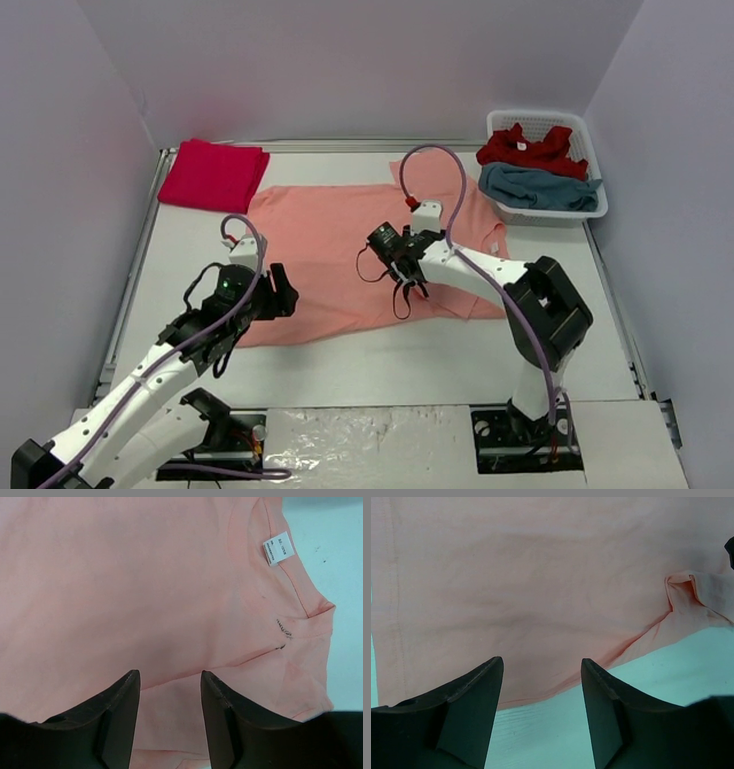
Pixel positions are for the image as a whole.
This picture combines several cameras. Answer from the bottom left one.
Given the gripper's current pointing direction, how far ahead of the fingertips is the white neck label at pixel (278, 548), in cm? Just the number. 14.7
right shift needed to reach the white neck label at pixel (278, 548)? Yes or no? yes
